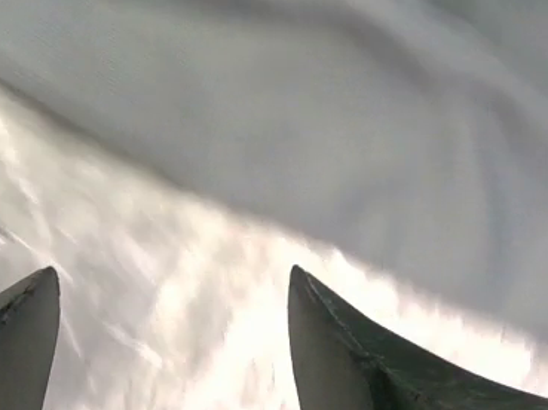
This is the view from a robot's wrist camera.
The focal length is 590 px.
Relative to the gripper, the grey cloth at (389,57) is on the right.
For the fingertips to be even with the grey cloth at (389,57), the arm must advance 81 mm.
